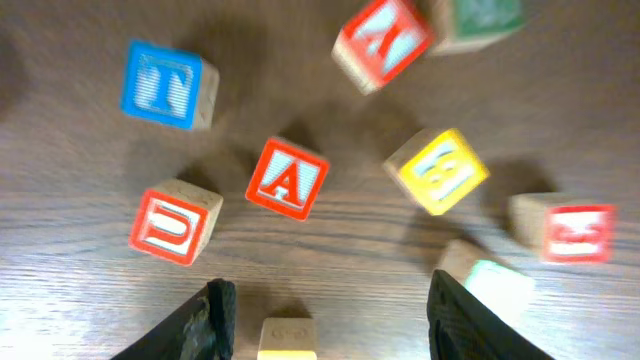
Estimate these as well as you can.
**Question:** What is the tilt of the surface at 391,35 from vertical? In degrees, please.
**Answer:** 88°

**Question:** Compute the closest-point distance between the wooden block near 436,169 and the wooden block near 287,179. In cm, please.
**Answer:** 3.2 cm

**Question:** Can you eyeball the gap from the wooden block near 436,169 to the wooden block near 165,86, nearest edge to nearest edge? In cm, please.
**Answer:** 9.0 cm

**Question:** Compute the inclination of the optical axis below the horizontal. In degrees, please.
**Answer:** 80°

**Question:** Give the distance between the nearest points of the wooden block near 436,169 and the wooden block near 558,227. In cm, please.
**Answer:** 3.7 cm

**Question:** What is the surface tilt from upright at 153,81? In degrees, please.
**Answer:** 88°

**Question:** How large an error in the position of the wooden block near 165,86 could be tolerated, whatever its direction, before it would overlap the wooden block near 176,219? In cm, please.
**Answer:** 2.8 cm

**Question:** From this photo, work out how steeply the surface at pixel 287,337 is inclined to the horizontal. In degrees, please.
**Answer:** 89°

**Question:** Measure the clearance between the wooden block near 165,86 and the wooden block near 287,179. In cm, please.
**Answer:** 3.1 cm

